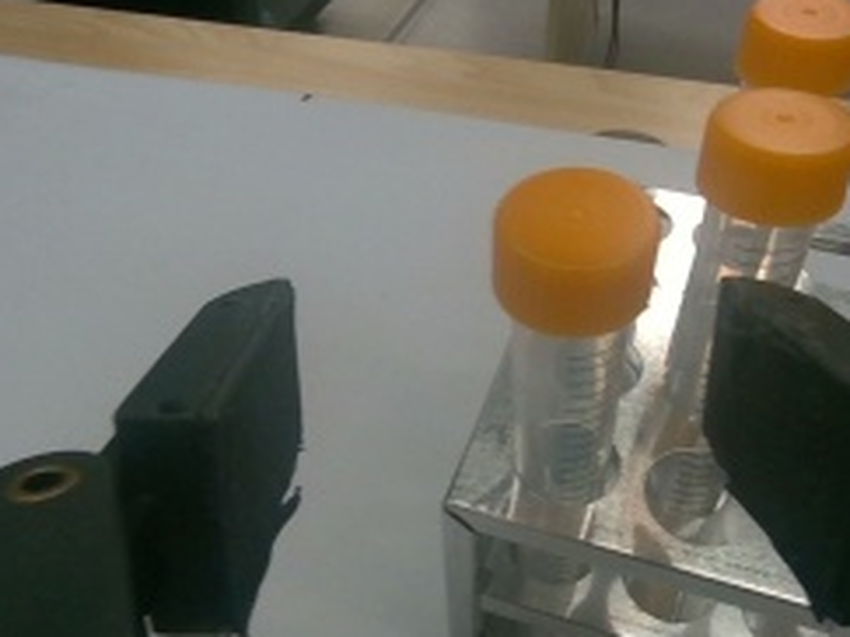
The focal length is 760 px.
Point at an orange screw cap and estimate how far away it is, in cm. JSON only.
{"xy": [781, 138], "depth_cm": 10.3}
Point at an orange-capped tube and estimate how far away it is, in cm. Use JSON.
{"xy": [578, 229], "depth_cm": 9.2}
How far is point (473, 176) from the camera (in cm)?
31.9
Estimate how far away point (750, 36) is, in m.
0.14
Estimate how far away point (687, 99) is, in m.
0.40
